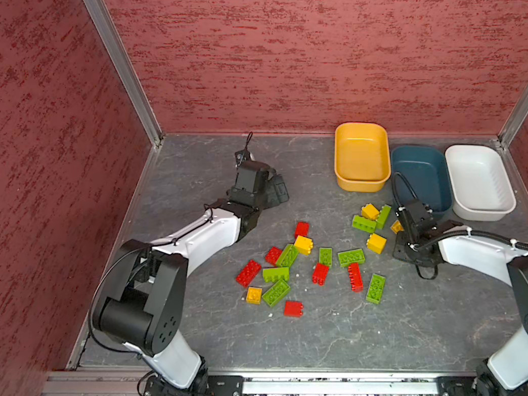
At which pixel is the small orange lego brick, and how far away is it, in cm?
(254, 296), 88.4 cm
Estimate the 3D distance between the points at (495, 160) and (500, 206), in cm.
14.2
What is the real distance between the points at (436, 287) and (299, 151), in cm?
57.9
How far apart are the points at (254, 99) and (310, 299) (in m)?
0.625
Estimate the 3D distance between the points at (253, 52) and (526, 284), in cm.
85.2
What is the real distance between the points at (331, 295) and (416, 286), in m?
0.215
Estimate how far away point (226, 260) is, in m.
0.952
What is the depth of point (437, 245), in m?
0.680
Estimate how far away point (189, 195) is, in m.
1.088
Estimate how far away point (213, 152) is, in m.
1.198
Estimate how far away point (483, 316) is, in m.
0.870
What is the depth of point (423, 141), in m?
1.242
